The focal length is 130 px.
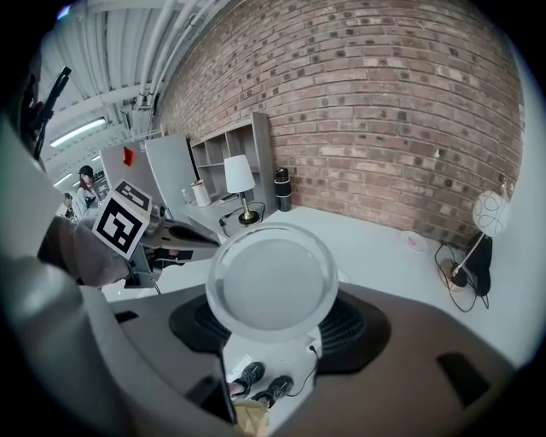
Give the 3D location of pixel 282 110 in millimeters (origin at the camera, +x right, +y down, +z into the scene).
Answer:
(36, -587, 583)

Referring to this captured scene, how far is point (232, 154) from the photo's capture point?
0.80 metres

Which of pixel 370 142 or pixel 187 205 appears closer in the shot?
pixel 370 142

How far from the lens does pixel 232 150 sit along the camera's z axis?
2.594 feet

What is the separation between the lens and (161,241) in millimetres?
143

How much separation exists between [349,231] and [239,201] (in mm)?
826

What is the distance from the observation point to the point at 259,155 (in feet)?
2.24

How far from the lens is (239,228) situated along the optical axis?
0.72 m

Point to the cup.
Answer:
(271,281)

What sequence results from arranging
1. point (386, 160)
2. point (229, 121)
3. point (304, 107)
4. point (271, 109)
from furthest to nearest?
point (229, 121)
point (271, 109)
point (304, 107)
point (386, 160)

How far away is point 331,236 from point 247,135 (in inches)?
32.24

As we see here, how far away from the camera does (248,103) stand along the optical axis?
26.16 inches

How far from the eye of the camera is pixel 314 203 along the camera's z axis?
2.507 ft

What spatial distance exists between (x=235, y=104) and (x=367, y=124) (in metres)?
0.85

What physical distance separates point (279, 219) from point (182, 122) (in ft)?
6.07

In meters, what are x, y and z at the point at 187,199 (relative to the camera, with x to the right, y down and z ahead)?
(-0.820, -0.174, 1.048)

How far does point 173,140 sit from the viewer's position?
3.709ft

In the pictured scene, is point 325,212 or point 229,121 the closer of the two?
point 325,212
